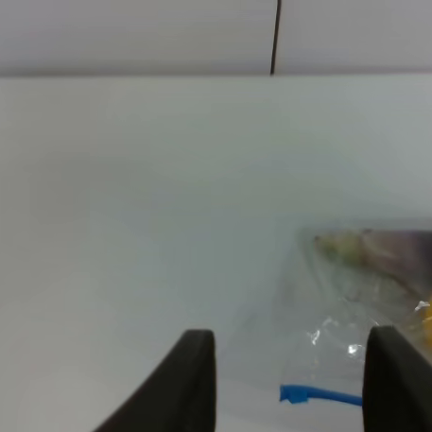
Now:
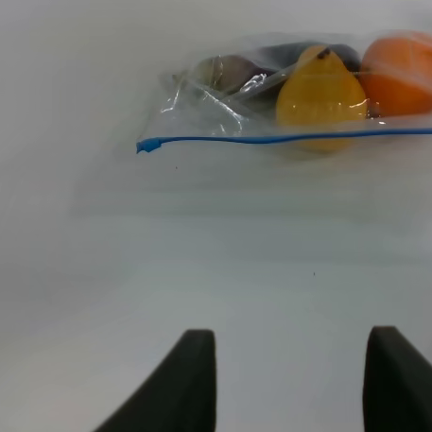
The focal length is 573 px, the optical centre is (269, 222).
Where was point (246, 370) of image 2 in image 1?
out of view
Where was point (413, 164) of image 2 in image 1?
out of view
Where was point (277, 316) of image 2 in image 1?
out of view
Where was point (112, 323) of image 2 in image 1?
out of view
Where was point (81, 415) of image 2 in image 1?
out of view
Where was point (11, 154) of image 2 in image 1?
[149, 355]
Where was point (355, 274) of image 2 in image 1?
out of view
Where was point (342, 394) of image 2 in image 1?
out of view
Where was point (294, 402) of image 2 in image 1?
out of view
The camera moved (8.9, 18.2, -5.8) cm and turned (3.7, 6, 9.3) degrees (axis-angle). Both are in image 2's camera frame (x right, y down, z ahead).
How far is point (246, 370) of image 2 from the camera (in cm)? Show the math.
Match in image 1: out of view, so can't triangulate
Depth by eye ≈ 33.3 cm
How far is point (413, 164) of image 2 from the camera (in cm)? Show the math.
Match in image 1: out of view, so can't triangulate
Depth by eye ≈ 45.1 cm
